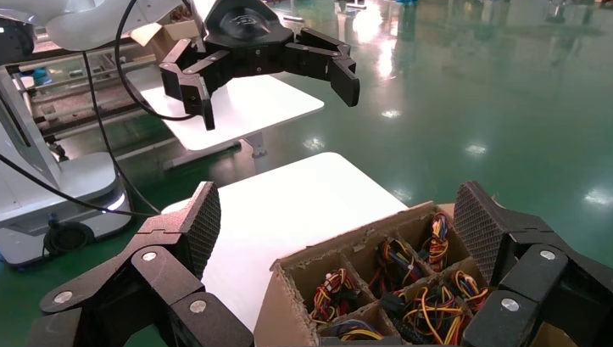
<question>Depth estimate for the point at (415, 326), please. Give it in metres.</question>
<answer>0.401 m.</answer>
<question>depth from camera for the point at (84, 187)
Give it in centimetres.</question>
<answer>181.1 cm.</answer>
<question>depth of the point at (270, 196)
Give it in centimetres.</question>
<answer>106.9 cm.</answer>
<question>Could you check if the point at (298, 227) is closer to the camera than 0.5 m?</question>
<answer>No.</answer>
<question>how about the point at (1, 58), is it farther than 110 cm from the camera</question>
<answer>Yes.</answer>
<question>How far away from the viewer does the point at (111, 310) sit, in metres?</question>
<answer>0.092 m.</answer>
